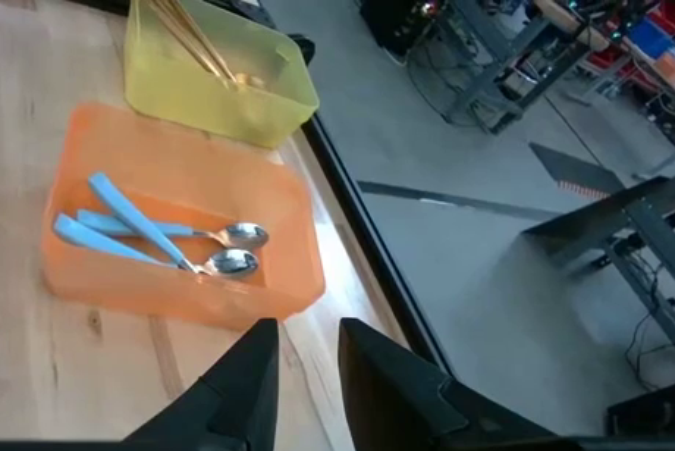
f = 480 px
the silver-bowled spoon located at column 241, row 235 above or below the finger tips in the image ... Above
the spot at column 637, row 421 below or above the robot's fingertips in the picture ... Below
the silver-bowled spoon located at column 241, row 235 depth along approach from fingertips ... 11 inches
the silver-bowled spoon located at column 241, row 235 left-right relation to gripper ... Left
